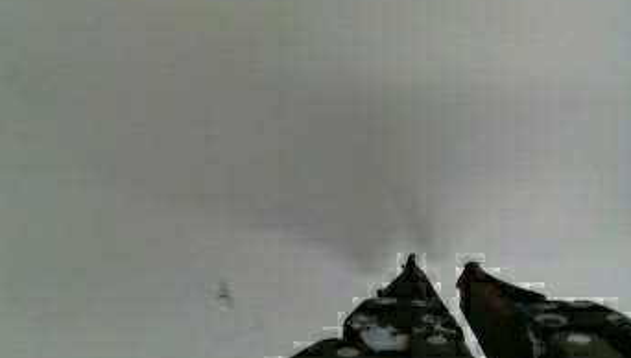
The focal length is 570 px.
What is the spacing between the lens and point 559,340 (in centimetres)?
11.6

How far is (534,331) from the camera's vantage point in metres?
0.124

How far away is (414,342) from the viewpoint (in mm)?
111

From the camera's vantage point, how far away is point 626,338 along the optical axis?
113 mm

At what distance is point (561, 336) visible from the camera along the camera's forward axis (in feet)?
0.383
